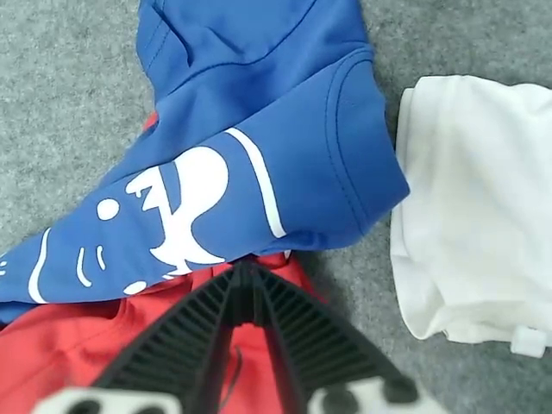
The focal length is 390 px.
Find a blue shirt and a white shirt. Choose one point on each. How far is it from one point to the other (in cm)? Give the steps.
Blue shirt: at (260, 129), depth: about 17.2 cm
White shirt: at (474, 216), depth: about 18.7 cm
Difference in the image plane: about 10.9 cm
Depth difference = 18.7 - 17.2 = 1.5 cm
Total distance = sqrt(difference in the image plane^2 + depth difference^2) = sqrt(10.9^2 + 1.5^2) = 11.0 cm
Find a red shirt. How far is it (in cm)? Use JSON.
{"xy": [70, 354], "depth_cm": 18.1}
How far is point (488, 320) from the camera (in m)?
0.19
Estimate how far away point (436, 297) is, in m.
0.19
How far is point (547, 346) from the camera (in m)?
0.19
